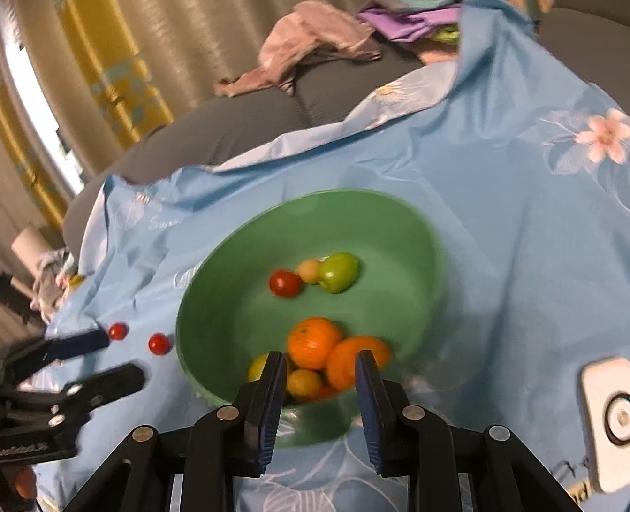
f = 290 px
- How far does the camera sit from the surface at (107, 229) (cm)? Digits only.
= 59.8
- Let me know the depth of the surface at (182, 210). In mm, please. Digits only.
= 588
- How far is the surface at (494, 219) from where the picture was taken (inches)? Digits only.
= 10.9
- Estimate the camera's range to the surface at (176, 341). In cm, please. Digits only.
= 19.1
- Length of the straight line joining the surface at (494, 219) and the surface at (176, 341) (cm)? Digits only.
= 33.1
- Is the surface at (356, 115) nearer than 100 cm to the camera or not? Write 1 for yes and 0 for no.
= 1
